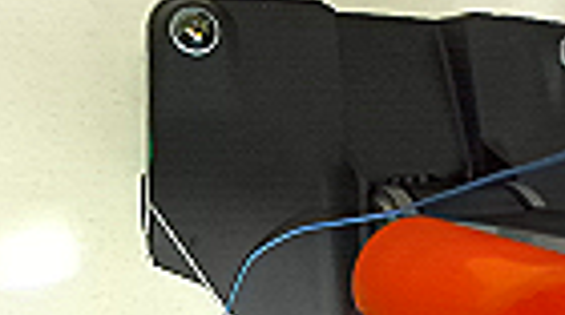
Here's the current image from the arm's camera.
Query: how far away is the orange-red bowl @ 490,284 from the camera in this shot
Answer in centimetres. Digits only.
Result: 10.5
Query: Camera distance of the point at 236,224? Answer in centimetres. Digits only.
Result: 39.9
Query: Give me the depth of the point at 437,159. Answer in centimetres. Digits only.
Result: 48.9
